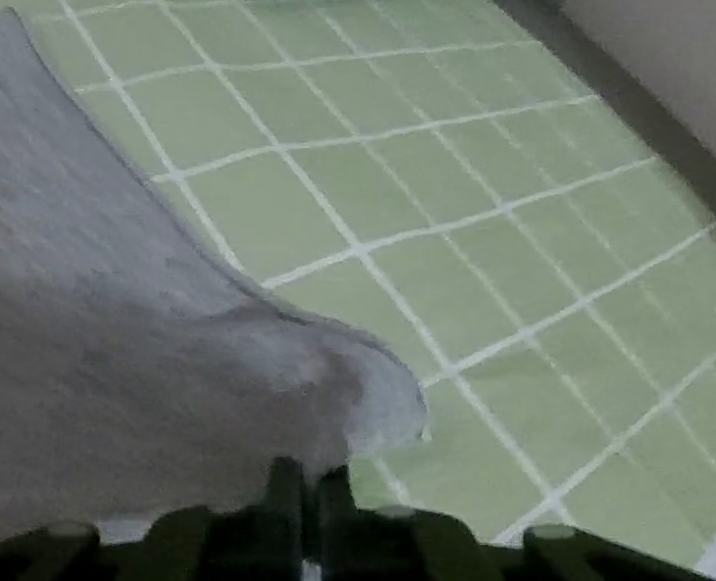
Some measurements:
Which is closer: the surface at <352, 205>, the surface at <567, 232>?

the surface at <352, 205>

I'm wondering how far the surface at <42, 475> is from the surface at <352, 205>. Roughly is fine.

133 millimetres

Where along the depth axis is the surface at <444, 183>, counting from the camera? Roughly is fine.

267 millimetres

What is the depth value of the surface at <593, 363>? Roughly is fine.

236 millimetres

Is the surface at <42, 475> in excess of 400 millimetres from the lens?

nope

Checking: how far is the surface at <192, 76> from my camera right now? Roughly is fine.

251 millimetres

